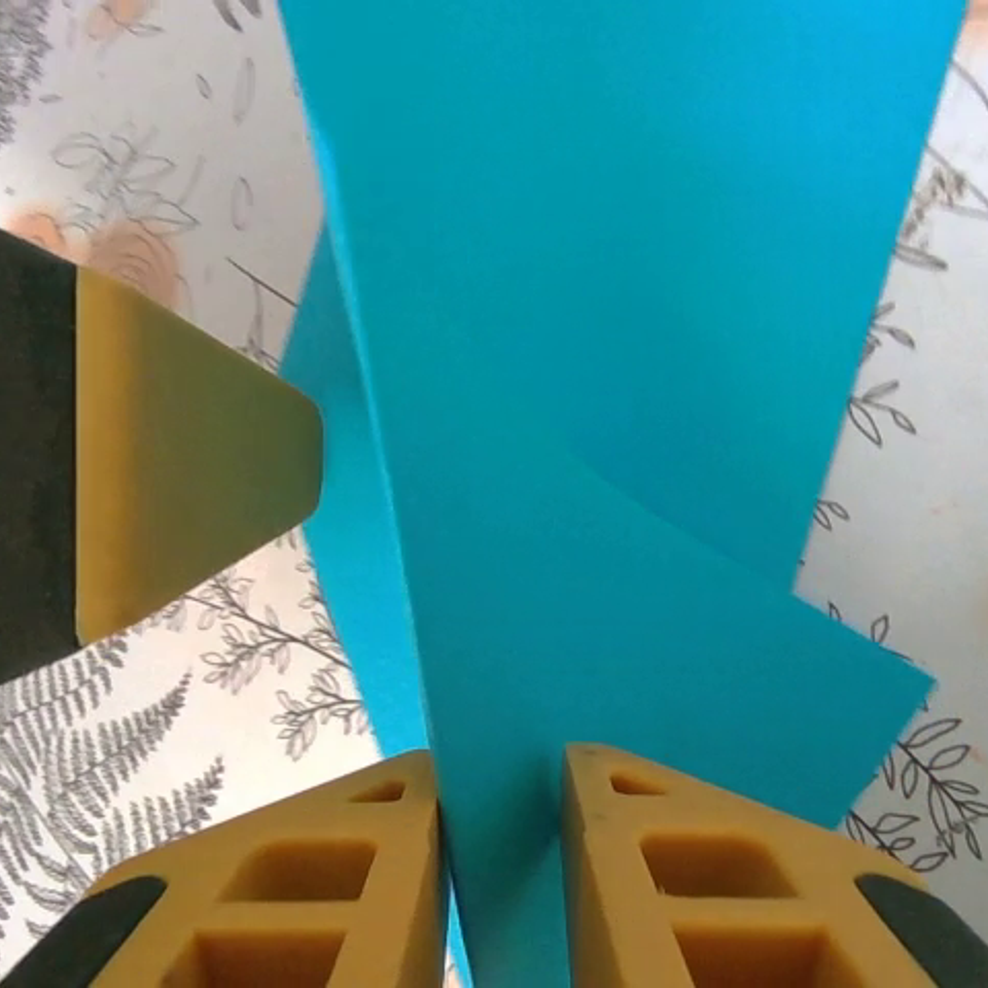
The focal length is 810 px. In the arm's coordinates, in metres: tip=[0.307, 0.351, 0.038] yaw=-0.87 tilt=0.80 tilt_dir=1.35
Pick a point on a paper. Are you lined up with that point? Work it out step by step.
Paper: pixel (624, 309)
Going straight down, the gripper lands at: (507, 788)
Gap right in the image ≈ 0.010 m
Gap up in the image ≈ 0.060 m
Image right, in the arm's axes = (cos(yaw), sin(yaw)) = (cos(-0.87), sin(-0.87)) = (0.645, -0.764)
Image up, in the arm's axes = (-sin(yaw), cos(yaw)) = (0.764, 0.645)
Move = gap right · image right + gap up · image up = 0.010 · (0.645, -0.764) + 0.060 · (0.764, 0.645) = (0.052, 0.031) m
Target = tip + move = (0.307, 0.351) + (0.052, 0.031) = (0.359, 0.382) m
Length of the move = √(0.052² + 0.031²) = 0.061 m
Lined up (within 0.02 m)? 0.061 ≥ 0.02, so no
